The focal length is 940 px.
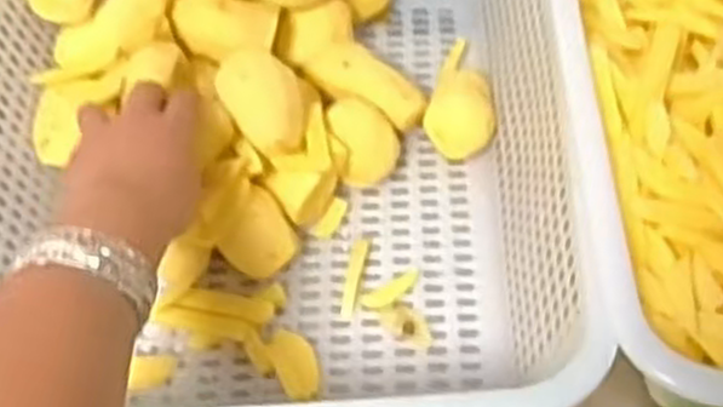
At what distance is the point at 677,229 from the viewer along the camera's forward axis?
502 millimetres

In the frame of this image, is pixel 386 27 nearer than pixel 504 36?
No

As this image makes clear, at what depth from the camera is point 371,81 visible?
666 mm

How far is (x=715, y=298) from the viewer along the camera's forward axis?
46.9 cm

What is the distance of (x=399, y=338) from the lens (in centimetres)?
60.4

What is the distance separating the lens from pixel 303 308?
61.9 cm

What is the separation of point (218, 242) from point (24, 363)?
0.867 feet

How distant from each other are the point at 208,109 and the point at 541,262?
23.8 cm

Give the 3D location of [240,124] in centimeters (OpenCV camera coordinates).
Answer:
(-7.8, -5.1, 62.4)

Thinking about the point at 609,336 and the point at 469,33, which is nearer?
the point at 609,336

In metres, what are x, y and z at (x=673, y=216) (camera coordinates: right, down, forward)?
(0.171, 0.007, 0.505)

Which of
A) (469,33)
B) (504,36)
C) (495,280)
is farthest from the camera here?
(469,33)

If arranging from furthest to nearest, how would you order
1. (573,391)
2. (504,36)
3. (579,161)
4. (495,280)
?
(504,36) > (495,280) > (579,161) > (573,391)

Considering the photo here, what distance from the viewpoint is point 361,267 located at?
24.81 inches

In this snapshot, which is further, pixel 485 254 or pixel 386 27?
pixel 386 27

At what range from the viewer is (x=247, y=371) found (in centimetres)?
60.4

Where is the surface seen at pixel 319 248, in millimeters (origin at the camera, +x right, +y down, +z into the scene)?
(-28, 31, 642)

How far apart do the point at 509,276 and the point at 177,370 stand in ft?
0.737

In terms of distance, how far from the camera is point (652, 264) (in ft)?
1.630

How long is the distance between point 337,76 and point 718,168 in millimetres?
282

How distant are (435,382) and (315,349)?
0.262 ft

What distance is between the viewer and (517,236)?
63.1 cm
